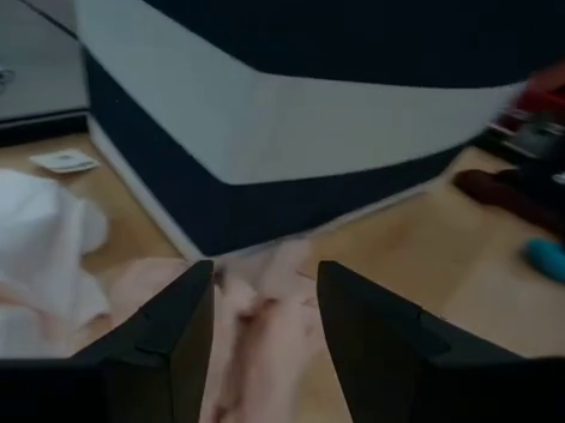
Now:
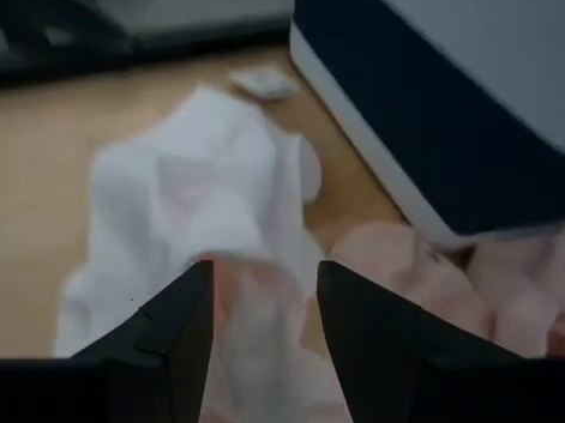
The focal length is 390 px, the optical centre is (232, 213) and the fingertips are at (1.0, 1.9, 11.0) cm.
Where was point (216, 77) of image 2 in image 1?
[19, 161]
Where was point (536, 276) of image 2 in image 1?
[258, 280]
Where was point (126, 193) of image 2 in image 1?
out of view
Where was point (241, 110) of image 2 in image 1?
[37, 184]
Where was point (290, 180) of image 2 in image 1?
[68, 232]
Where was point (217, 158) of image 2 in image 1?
[2, 222]
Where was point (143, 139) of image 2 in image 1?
out of view
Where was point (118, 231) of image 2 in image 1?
out of view
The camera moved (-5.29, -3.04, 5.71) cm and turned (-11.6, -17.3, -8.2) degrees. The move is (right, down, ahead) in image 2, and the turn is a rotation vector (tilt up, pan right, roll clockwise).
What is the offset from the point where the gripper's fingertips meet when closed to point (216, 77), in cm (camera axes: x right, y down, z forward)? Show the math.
Match in image 1: (19, 161)
Lens distortion: small
With the camera's turn undone = (19, 161) rotated by (11.6, 17.3, 8.2) degrees = (161, 66)
Shift in x = 161 - 216 = -55 px
Pixels from centre = 161 - 232 = -71 px
Depth = (focal length * move right - pixels from centre * move ahead) / shift = (390 * (-5.29) - (-71) * 5.71) / (-55) = (-2063.1 - (-405.41)) / (-55) = -1657.69 / (-55) = 30.1 cm
Right of the camera = (x - centre x) * depth / focal length = (216 - 232) * 30.1 / 390 = -1.2 cm
Down from the camera = (y - centre y) * depth / focal length = (77 - 213) * 30.1 / 390 = -10.5 cm
Offset = (right, down, depth) - fingertips = (-1.2, -10.5, 30.1) - (1.0, 1.9, 11.0) = (-2.2, -12.4, 19.1) cm
If I closed now, would that point be between the fingertips? no
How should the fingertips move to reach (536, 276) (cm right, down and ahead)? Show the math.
Match in image 1: (258, 280)
Lens distortion: small
With the camera's turn undone = (258, 280) rotated by (11.6, 17.3, 8.2) degrees = (376, 214)
Shift in x = 376 - 536 = -160 px
Pixels from centre = 376 - 232 = 144 px
Depth = (focal length * move right - pixels from centre * move ahead) / shift = (390 * (-5.29) - 144 * 5.71) / (-160) = (-2063.1 - 822.24) / (-160) = -2885.34 / (-160) = 18.0 cm
Right of the camera: about 14.3 cm
Down from the camera: about 2.9 cm
Offset = (right, down, depth) - fingertips = (14.3, 2.9, 18.0) - (1.0, 1.9, 11.0) = (13.3, 1.0, 7.0) cm
If I closed now, would that point be between the fingertips? no
